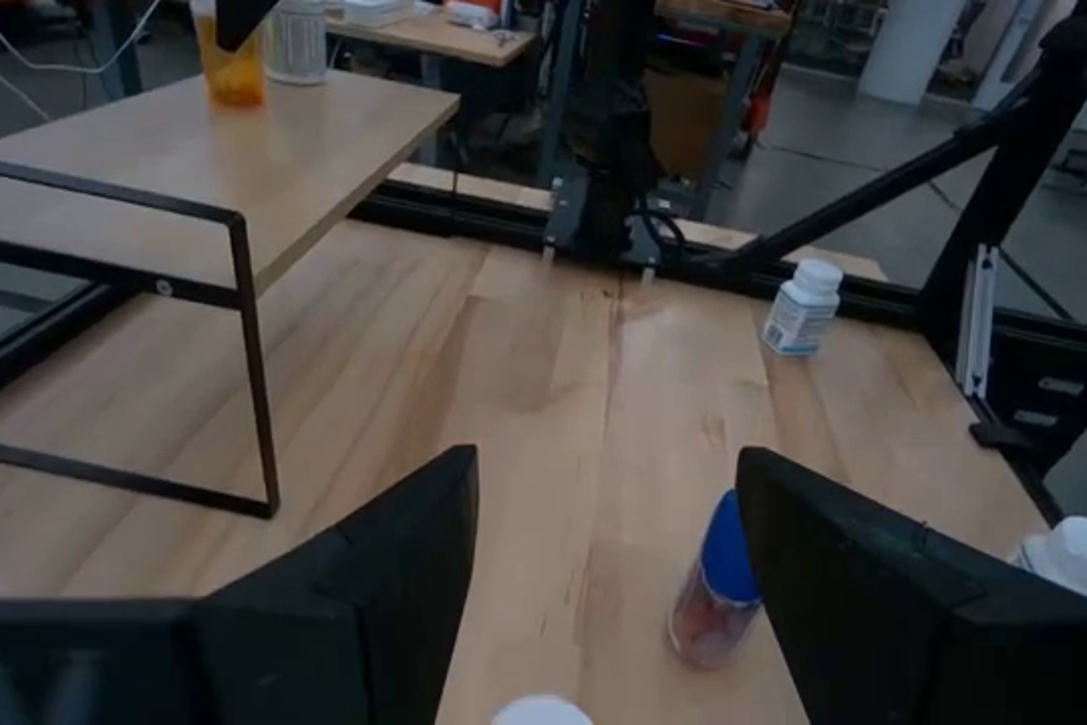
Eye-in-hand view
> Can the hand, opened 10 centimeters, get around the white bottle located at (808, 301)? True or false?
True.
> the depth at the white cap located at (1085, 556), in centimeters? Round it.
33 centimeters.
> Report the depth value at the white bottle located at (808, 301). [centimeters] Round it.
58 centimeters.
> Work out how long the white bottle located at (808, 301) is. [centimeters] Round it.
9 centimeters.
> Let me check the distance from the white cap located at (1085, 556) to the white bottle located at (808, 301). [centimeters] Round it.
30 centimeters.
